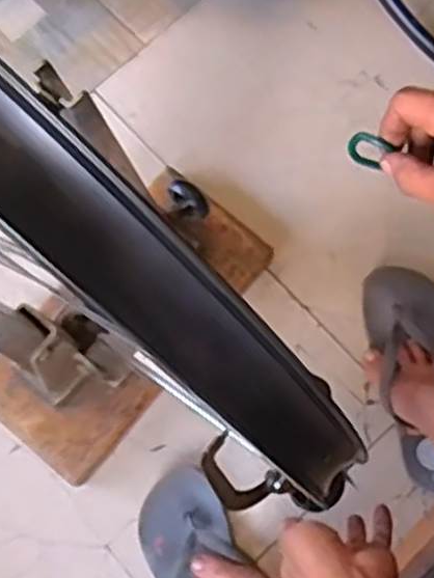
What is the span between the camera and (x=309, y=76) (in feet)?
3.596

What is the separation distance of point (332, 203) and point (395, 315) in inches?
6.78

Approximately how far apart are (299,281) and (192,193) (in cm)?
20.8

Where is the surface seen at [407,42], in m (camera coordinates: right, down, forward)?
(0.262, -0.340, 1.064)

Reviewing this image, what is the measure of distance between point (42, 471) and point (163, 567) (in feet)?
0.609

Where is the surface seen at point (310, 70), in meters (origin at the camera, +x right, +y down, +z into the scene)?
(0.133, -0.310, 1.098)

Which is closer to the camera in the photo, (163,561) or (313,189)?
(163,561)

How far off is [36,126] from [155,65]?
2.868 feet

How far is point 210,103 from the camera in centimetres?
106.9

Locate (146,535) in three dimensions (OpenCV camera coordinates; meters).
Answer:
(-0.082, 0.290, 0.944)

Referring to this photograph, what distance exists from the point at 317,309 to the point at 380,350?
0.101 meters

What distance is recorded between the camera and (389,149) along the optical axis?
20.74 inches

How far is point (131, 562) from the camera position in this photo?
3.140 feet

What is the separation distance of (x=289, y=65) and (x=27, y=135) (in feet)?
3.012

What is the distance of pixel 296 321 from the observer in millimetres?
1018

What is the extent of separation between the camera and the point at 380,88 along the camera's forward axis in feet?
3.507

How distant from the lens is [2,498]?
0.983 metres

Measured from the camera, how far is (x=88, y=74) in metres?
1.091

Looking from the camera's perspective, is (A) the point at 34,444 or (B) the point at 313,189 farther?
(B) the point at 313,189

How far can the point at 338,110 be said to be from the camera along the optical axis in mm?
1079
